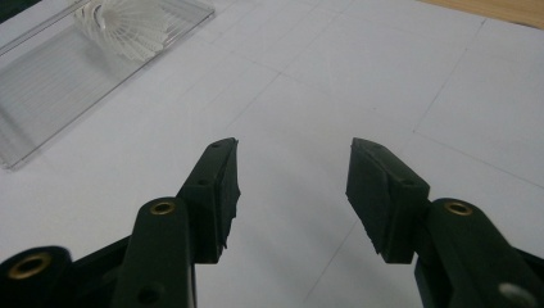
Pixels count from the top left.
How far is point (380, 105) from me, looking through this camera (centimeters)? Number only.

21.4

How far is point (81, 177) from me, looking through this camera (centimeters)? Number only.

21.7

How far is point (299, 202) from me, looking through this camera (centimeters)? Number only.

18.1

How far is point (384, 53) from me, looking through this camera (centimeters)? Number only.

24.5

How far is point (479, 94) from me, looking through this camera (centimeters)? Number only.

20.8

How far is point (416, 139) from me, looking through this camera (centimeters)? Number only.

19.4

